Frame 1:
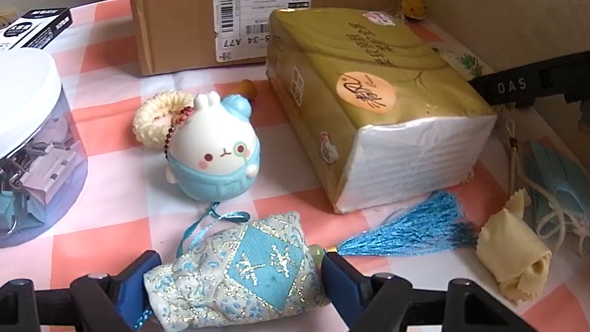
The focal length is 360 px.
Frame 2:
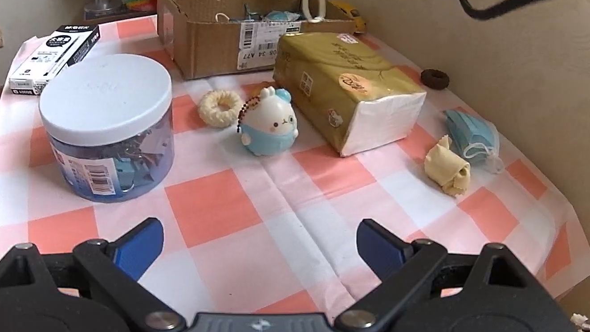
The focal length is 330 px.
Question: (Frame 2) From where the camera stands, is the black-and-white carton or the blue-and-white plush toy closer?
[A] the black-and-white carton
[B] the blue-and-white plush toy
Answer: [B]

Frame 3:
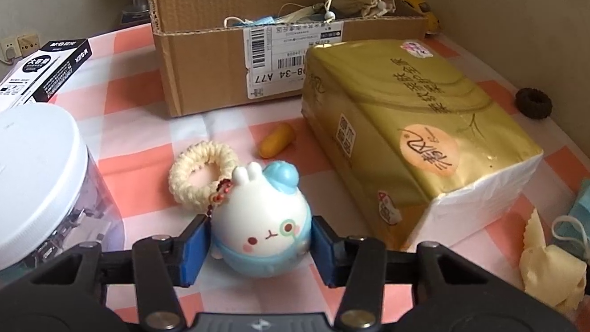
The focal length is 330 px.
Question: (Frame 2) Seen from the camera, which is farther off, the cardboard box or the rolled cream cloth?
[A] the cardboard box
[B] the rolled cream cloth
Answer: [A]

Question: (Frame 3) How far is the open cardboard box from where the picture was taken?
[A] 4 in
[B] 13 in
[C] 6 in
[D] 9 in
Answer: [D]

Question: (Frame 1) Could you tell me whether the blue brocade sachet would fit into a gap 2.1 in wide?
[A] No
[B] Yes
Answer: [B]

